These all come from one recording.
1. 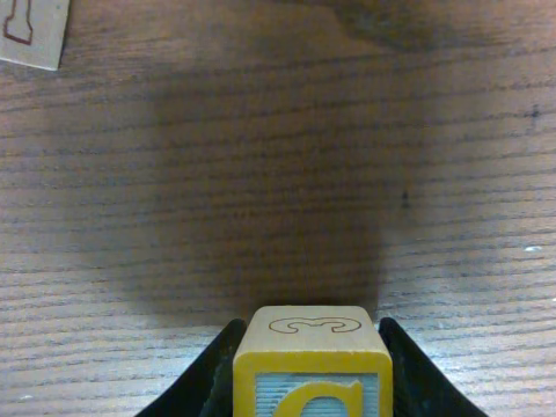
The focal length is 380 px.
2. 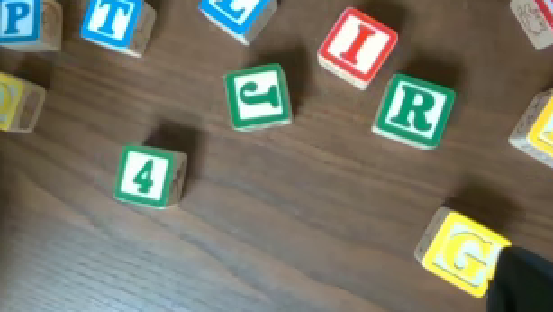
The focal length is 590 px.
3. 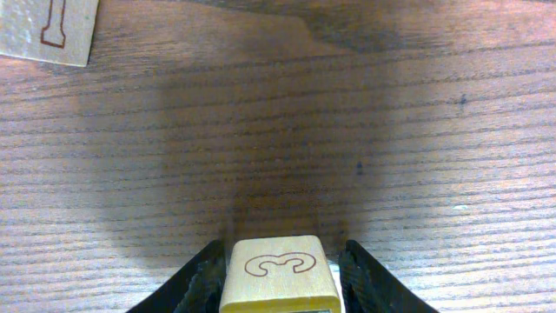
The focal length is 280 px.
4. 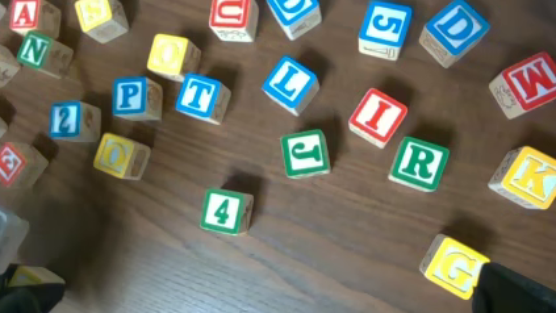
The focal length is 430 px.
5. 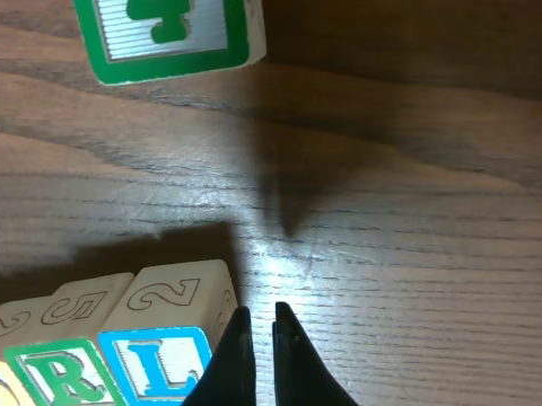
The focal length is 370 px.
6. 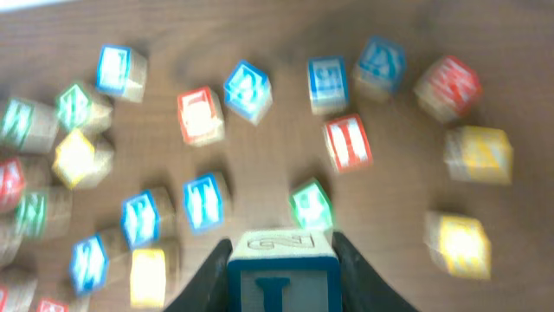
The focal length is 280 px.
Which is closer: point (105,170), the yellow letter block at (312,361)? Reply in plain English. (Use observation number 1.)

The yellow letter block at (312,361) is the nearer one.

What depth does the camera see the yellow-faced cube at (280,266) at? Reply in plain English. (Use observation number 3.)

It's about 7.9 cm away.

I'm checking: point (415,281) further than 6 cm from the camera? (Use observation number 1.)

Yes.

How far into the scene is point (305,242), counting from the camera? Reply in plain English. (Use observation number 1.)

About 9.7 cm.

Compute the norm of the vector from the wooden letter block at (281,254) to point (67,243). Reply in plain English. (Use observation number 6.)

I'd say 31.1 cm.

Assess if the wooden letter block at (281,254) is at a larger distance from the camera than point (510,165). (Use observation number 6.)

No.

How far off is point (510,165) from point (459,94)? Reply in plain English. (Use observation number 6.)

8.9 cm or so.

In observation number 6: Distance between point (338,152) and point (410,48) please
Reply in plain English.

Just about 12.7 cm.

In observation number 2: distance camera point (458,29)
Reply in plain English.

Looks like 32.6 cm.

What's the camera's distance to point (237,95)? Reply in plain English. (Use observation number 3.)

8.5 cm from the camera.

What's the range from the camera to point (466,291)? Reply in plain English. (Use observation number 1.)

Depth: 9.9 cm.

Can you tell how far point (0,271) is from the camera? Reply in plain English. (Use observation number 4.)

It's 27.0 cm away.

